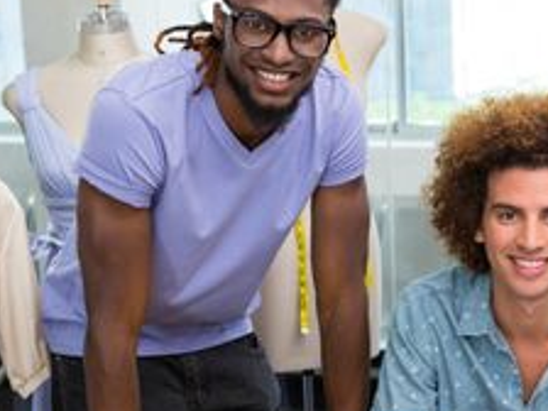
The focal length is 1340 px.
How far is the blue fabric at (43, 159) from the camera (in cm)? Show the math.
Edges: (24, 71), (51, 263)
Actual span ≈ 38.1 cm
Span in the image = √((51 - 24)² + (263 - 71)²) = 194 px
Depth = focal length · actual span / span in the image = 1340 · 38.1 / 194 = 263.2 cm
